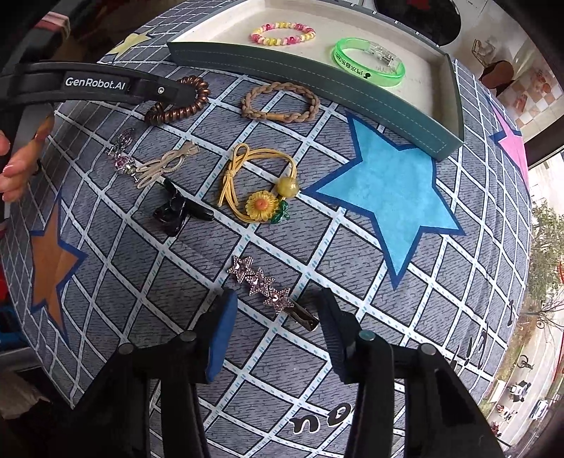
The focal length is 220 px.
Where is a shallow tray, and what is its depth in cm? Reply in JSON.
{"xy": [418, 116], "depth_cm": 11.4}
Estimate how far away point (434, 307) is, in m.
0.122
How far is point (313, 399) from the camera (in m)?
0.114
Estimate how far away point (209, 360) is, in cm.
6.5
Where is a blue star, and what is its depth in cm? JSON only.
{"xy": [388, 183], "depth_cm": 13.7}
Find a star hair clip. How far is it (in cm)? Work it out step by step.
Location: (277, 299)
Opposite edges: (232, 261), (315, 329)
Apparent size = sqrt((315 - 232)^2 + (329 - 261)^2) = 107 px
Actual size ≈ 6.4 cm
Depth = focal length * actual size / apparent size = 220 * 6.4 / 107 = 13.2 cm
